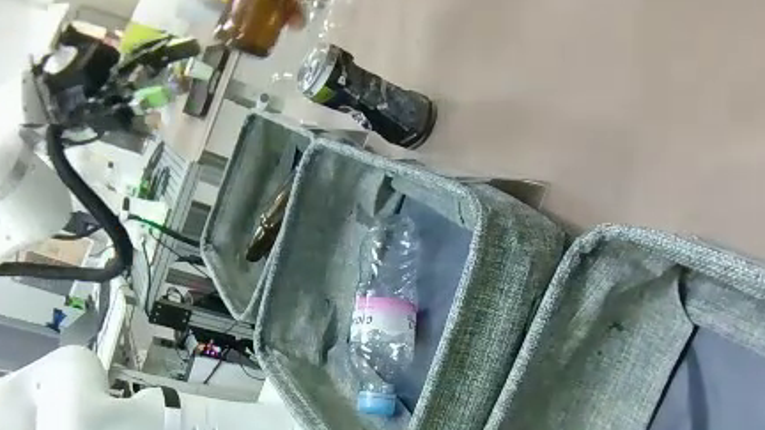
Operator: length the dark can at (x=401, y=115) please
[cm]
Robot: 14.1 centimeters
